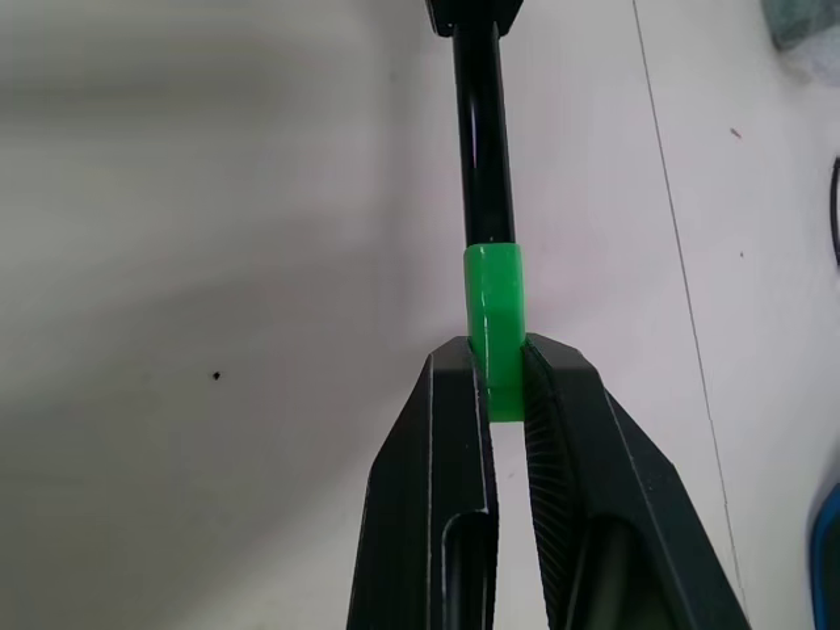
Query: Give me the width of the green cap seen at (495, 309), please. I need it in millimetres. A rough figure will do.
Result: 10
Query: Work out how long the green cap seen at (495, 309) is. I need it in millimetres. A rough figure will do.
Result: 33
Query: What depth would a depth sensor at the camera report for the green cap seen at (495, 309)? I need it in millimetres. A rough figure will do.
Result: 96
